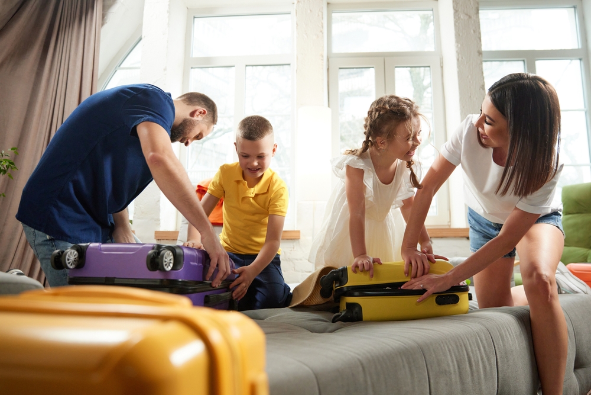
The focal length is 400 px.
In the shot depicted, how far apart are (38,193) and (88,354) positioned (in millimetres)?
1037

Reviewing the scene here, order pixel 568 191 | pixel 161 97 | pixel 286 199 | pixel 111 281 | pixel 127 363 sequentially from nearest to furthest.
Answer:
pixel 127 363, pixel 111 281, pixel 161 97, pixel 286 199, pixel 568 191

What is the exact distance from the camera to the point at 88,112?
3.71 ft

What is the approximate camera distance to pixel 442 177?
1.26 metres

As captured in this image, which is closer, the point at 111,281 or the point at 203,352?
the point at 203,352

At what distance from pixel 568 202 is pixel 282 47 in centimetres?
239

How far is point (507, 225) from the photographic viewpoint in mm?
1041

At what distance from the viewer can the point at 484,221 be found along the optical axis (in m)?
1.45

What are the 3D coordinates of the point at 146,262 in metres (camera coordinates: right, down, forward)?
(-0.30, 0.13, 0.81)

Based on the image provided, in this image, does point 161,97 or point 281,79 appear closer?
point 161,97

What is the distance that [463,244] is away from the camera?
2.69 metres

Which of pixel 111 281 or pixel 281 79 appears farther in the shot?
pixel 281 79

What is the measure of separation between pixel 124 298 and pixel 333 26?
340 cm

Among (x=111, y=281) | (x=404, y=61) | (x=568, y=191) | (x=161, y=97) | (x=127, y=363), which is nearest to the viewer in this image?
(x=127, y=363)

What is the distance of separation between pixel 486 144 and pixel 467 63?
6.73 feet

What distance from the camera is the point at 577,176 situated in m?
3.16

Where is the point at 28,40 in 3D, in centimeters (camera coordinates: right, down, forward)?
(-202, -119, 303)

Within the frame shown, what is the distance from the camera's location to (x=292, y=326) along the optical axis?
0.92m

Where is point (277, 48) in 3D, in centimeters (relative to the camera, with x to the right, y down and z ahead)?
(-15, -125, 336)

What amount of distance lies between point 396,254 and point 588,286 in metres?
0.75

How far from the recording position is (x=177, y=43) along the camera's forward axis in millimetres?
3227

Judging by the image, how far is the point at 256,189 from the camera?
5.08ft

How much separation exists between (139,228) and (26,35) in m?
1.71
